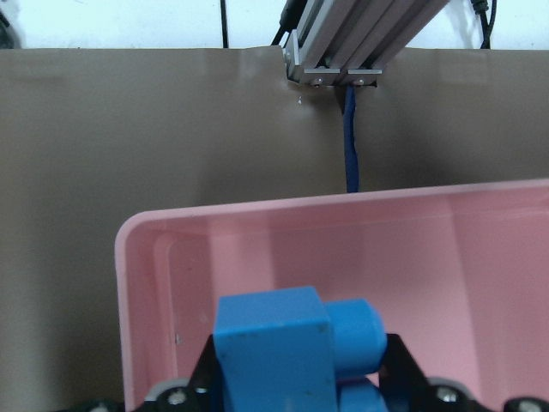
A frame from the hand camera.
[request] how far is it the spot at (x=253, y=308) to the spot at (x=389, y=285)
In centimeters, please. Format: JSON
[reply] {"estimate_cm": 15.9}
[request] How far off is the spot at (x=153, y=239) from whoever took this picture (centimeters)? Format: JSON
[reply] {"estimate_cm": 21.9}
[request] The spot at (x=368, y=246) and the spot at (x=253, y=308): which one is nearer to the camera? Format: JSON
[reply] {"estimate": "spot at (x=253, y=308)"}
